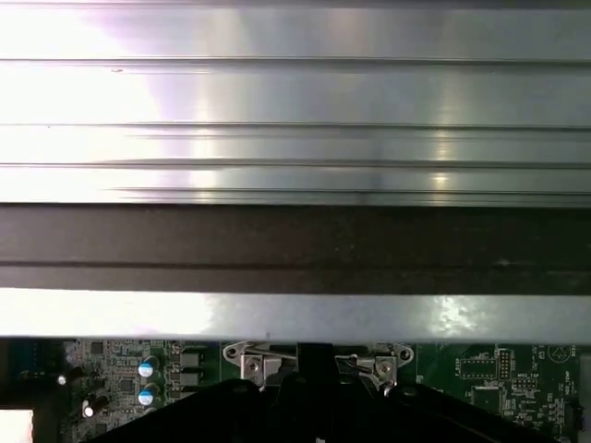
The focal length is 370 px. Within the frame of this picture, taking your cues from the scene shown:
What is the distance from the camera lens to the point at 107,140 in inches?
8.68

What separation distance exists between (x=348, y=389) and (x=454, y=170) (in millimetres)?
158

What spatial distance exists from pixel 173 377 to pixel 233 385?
0.108 meters

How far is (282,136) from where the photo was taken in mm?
218

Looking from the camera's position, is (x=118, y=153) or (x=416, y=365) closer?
(x=416, y=365)

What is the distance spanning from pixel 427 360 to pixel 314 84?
169mm

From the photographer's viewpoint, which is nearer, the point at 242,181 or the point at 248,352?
the point at 248,352

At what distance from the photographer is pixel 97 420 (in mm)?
200

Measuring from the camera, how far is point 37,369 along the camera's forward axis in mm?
196

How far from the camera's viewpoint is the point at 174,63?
21.7 cm

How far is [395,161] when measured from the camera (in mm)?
217

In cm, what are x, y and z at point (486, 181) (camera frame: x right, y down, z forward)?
(11.5, -2.8, 21.7)

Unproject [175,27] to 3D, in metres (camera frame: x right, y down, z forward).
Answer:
(-0.071, -0.121, 0.217)

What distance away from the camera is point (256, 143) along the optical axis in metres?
0.218

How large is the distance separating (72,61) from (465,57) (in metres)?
0.235

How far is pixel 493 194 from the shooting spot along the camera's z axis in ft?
0.714

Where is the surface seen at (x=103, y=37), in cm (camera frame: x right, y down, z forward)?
(-11.4, -11.5, 21.7)

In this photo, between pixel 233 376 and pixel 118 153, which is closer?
pixel 233 376

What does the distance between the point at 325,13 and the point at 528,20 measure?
4.64 inches

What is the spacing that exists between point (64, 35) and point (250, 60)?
114mm

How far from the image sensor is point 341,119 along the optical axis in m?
0.216
